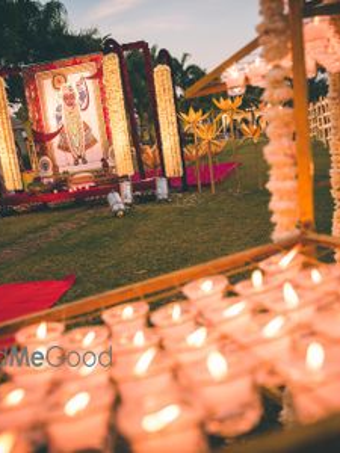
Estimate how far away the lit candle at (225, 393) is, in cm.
102.6
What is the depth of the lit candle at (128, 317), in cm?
148.0
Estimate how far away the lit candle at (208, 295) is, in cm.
153.8
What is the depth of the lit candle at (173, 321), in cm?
139.7
